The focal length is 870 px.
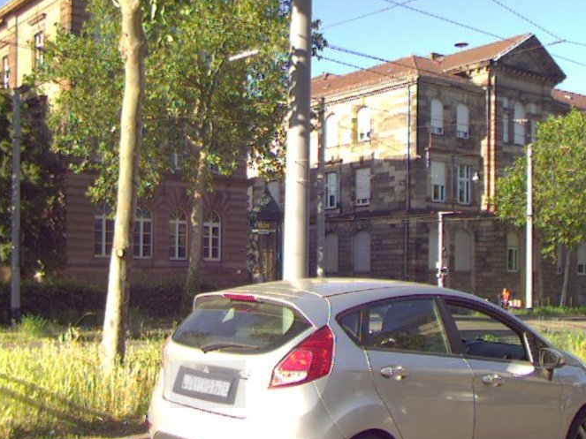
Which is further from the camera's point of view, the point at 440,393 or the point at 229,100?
the point at 229,100

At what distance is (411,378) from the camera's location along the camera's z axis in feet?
17.7

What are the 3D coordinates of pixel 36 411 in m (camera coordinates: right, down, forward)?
(-2.23, 1.60, 7.32)

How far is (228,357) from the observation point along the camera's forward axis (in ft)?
15.6

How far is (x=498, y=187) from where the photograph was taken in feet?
194

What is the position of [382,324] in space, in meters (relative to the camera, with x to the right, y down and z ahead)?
(0.58, 0.68, 5.84)

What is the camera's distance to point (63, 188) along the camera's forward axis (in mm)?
42129

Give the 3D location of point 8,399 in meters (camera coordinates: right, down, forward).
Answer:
(-2.43, 1.47, 7.15)

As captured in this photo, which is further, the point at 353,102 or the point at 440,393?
the point at 353,102

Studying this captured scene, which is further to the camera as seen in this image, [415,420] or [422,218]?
[422,218]

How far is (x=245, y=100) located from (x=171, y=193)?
13441 mm

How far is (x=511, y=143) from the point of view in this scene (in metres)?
65.8

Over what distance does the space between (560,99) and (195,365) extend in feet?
234

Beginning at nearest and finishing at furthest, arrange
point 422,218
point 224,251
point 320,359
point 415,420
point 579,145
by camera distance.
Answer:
point 320,359
point 415,420
point 224,251
point 579,145
point 422,218

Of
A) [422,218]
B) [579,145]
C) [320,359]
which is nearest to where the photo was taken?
[320,359]

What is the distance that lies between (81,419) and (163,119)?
95.8 feet

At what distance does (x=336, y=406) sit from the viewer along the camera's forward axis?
5.00 meters

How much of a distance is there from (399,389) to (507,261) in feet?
202

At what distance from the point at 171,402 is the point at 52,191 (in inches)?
1453

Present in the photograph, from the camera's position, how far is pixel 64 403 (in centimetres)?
764

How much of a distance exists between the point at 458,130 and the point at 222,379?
200 feet

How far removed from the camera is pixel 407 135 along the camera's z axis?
60.4 meters

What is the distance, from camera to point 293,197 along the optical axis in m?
10.2
